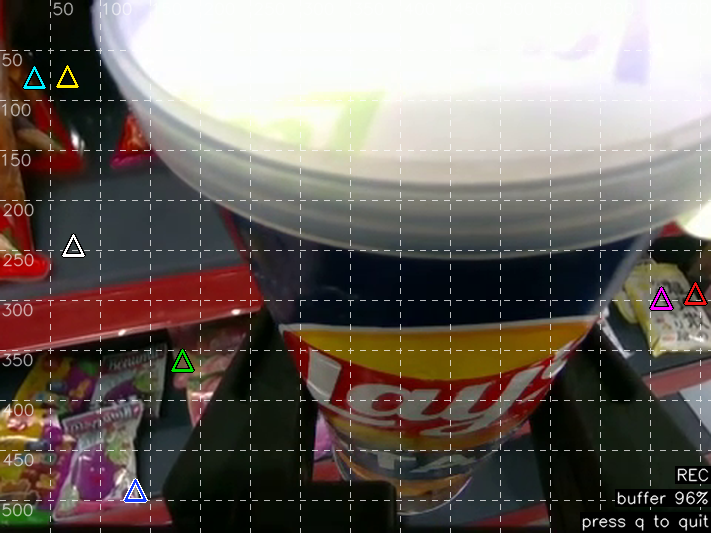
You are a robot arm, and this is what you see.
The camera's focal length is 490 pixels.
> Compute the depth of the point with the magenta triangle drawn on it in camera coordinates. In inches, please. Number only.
32.7
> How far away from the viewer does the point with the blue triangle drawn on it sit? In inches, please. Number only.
25.2
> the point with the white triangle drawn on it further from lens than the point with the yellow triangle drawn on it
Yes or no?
no
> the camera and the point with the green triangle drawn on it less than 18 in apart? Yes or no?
no
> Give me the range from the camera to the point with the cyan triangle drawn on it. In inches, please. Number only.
18.5
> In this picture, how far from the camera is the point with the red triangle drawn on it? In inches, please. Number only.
33.5
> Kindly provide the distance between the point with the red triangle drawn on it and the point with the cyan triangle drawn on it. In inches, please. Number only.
40.5
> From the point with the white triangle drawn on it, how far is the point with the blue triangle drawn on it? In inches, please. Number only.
16.1
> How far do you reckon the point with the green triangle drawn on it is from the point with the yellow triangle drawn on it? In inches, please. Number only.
17.1
